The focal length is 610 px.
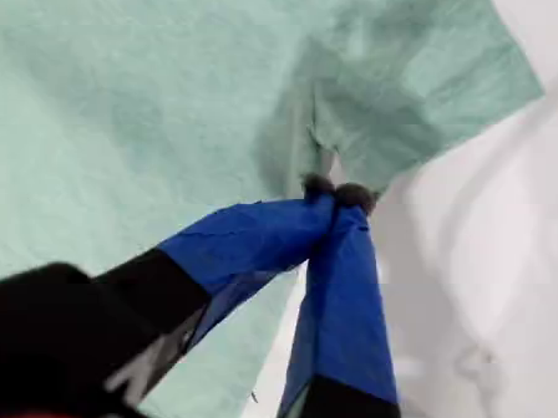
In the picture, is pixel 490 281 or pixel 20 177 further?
pixel 20 177

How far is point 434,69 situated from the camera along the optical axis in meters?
0.243

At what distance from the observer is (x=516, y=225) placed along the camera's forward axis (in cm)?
25.4

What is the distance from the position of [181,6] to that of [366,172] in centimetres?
11.1

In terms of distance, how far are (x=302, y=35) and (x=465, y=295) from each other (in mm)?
135

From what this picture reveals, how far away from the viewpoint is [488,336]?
0.272m

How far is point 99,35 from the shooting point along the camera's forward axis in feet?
1.008

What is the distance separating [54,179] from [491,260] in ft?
0.774

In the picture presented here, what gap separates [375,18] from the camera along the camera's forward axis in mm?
247

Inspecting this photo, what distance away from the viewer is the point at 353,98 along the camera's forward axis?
25.5cm

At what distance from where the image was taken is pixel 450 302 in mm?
275

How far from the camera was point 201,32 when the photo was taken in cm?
27.9

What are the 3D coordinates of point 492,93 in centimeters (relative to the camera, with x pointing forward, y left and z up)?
(24.2, -8.5, 4.6)

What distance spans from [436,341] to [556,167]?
0.319ft

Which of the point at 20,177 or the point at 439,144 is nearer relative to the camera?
the point at 439,144

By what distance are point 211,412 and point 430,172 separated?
0.623ft

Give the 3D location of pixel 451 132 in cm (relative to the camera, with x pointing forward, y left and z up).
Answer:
(25.0, -7.1, 3.2)

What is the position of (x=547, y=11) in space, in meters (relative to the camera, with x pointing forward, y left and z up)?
(0.230, -0.101, 0.074)

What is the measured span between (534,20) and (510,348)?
0.462 ft

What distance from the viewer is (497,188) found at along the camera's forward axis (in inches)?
9.97
